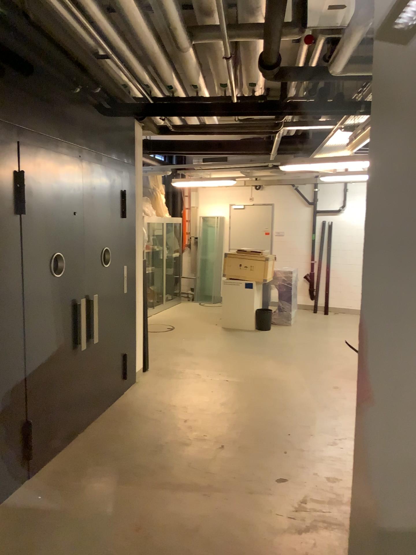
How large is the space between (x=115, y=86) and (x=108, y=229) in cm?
246

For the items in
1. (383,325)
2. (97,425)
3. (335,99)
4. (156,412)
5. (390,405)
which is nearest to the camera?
(390,405)

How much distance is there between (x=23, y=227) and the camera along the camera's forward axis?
8.24ft

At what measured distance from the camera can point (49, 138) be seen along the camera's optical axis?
2.37 m

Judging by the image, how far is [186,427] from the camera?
4219mm

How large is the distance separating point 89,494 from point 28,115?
2.47 metres

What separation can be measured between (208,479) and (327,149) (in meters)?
2.48

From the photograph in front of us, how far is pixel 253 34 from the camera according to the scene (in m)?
2.69

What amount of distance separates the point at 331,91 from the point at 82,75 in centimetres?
126

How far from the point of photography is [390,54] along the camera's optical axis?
2.54ft

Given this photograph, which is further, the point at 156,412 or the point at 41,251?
the point at 156,412

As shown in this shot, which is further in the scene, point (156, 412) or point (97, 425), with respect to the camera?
point (156, 412)

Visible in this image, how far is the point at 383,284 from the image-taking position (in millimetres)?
802

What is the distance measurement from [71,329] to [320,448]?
2366 mm

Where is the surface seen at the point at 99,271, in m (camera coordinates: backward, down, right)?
(-4.55, 0.00, -1.06)

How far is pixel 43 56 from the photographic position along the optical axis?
7.74 feet

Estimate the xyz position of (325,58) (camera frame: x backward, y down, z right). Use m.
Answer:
(-2.43, -1.12, 0.62)

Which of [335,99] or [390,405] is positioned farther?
[335,99]

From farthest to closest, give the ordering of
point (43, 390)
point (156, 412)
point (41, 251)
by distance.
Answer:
point (156, 412), point (43, 390), point (41, 251)

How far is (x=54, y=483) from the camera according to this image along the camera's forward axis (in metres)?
3.29

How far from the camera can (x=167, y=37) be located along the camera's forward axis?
9.30ft

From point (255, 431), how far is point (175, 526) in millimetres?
3683

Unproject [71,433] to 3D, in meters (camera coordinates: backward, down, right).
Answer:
(-3.98, 1.40, -1.17)
